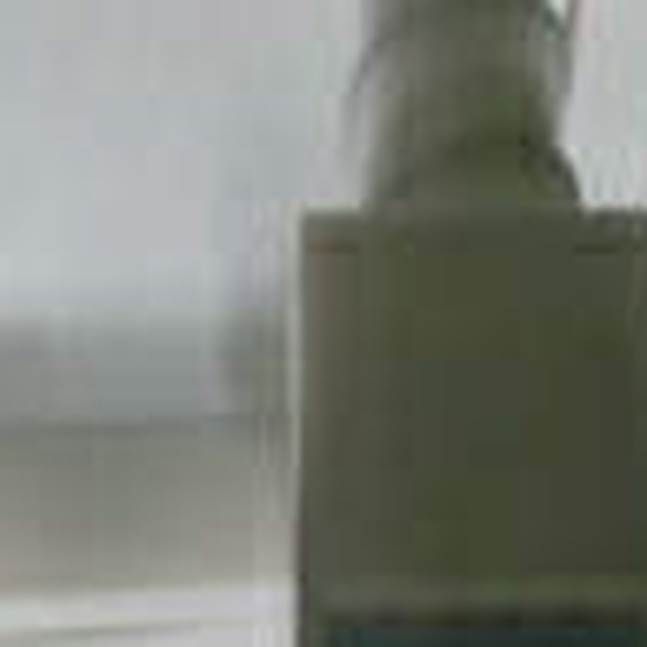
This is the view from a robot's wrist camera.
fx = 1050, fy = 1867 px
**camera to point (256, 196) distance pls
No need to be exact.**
I'd estimate 21 centimeters.

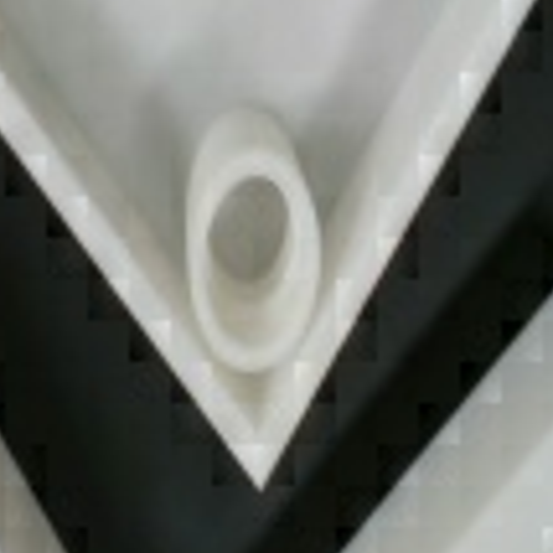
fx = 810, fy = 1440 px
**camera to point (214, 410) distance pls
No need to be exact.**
I'd estimate 21 centimeters.

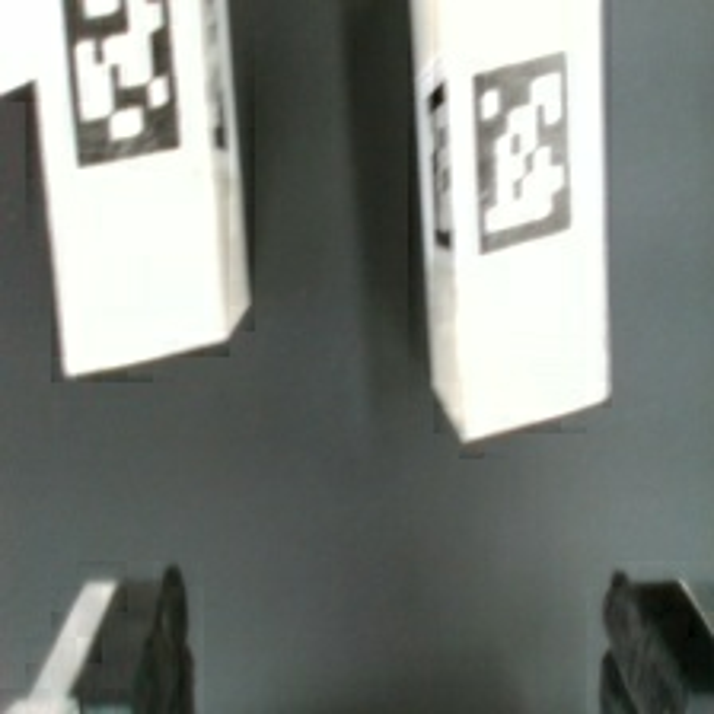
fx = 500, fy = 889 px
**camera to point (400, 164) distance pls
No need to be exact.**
I'd estimate 13 centimeters.

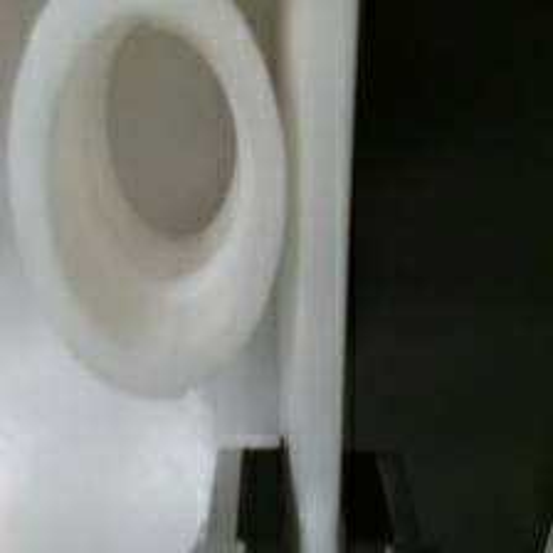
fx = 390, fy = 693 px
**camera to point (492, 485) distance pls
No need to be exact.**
I'd estimate 12 centimeters.

